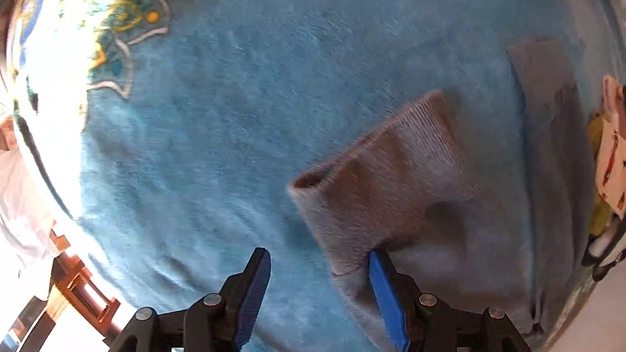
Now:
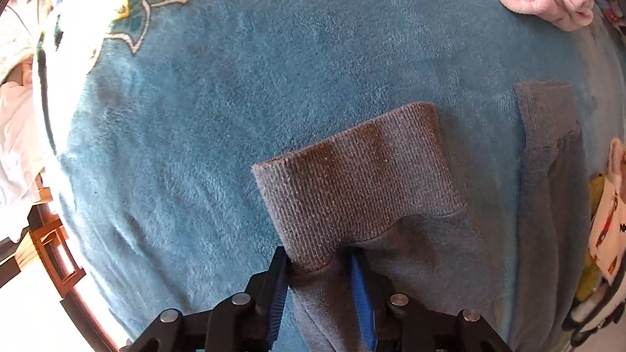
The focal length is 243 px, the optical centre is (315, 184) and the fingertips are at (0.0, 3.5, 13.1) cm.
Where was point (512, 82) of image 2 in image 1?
[506, 45]
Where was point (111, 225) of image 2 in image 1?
[152, 270]
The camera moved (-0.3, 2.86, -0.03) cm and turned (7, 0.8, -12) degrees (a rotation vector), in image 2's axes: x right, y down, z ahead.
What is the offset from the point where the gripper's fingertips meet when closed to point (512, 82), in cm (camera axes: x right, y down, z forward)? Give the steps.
Match in image 1: (506, 45)
Lens distortion: too large to triangulate
Depth ≈ 14.7 cm
Right of the camera ≈ 17.5 cm
Down from the camera ≈ -9.1 cm
From the fingertips = (right, down, depth) − fingertips = (17.5, -9.1, 14.7) − (0.0, 3.5, 13.1) = (17.5, -12.6, 1.6) cm
Between the fingers? no
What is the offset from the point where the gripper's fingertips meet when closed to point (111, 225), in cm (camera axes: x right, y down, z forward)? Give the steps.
Match in image 1: (152, 270)
Lens distortion: too large to triangulate
Depth ≈ 13.7 cm
Right of the camera ≈ -15.9 cm
Down from the camera ≈ 3.1 cm
From the fingertips = (right, down, depth) − fingertips = (-15.9, 3.1, 13.7) − (0.0, 3.5, 13.1) = (-15.9, -0.4, 0.6) cm
Between the fingers? no
